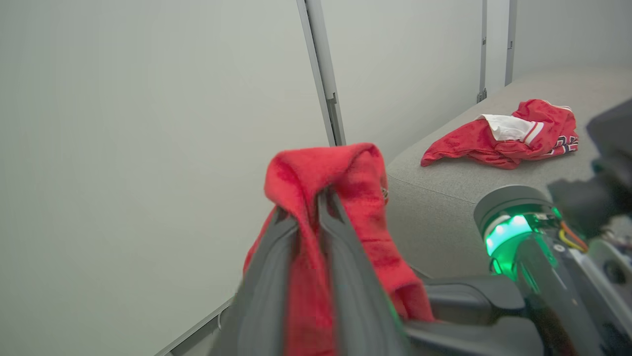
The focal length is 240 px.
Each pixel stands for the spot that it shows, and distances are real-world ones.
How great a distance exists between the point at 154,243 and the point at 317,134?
1.705ft

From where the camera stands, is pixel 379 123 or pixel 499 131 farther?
pixel 379 123

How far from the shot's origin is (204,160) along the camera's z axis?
0.57 metres

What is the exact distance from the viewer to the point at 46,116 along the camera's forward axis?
393 mm

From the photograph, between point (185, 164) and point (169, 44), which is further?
point (185, 164)

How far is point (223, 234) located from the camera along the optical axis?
2.115ft

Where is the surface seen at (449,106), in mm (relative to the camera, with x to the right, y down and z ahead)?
(665, -322, 1202)

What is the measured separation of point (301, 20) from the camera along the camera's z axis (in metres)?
0.64

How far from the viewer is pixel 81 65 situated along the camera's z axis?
1.334 feet

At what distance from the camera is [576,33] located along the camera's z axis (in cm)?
92.2

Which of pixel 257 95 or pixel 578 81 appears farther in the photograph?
pixel 578 81

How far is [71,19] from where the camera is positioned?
384 millimetres

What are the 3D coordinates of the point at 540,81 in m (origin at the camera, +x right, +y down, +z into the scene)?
(0.837, -0.333, 0.870)

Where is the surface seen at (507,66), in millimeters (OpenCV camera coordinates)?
(966, -527, 1187)

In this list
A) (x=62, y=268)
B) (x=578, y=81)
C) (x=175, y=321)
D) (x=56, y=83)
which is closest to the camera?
(x=56, y=83)

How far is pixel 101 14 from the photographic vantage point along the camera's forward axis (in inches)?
16.00

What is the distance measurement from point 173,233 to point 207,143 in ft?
0.75

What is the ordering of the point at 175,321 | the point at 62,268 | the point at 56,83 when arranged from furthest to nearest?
the point at 175,321
the point at 62,268
the point at 56,83

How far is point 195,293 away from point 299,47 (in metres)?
0.72

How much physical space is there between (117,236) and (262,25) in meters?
0.58

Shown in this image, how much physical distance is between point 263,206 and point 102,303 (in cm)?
41.5

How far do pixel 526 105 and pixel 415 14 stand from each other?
0.62 meters

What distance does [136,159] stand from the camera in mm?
489
